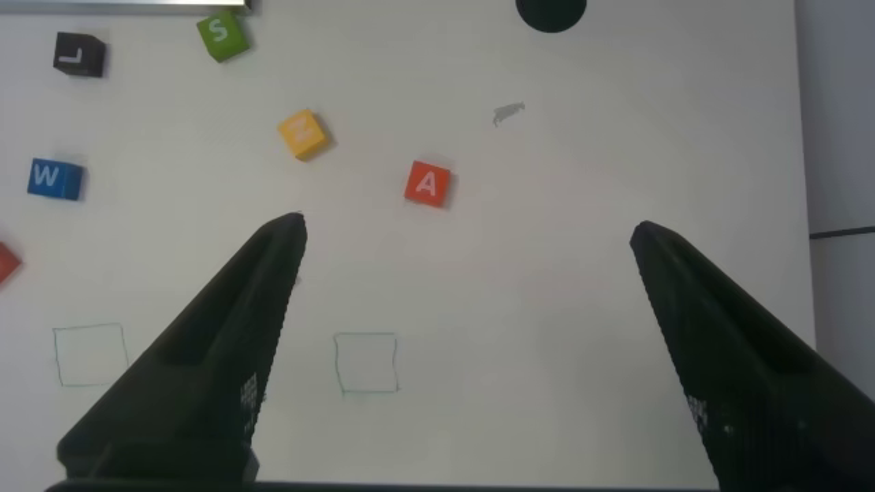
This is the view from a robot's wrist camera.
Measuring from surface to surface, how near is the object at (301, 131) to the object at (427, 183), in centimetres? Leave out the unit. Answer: 7
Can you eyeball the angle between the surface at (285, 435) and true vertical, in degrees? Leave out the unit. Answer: 90
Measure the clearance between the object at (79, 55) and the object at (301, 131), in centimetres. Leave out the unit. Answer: 16
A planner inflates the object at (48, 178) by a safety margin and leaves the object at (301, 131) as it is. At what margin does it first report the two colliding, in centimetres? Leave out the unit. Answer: 17
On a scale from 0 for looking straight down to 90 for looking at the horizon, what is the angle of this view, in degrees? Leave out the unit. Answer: 3
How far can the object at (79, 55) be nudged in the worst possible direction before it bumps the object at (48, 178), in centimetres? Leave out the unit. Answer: 7
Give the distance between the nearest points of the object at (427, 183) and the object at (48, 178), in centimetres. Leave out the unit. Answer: 27
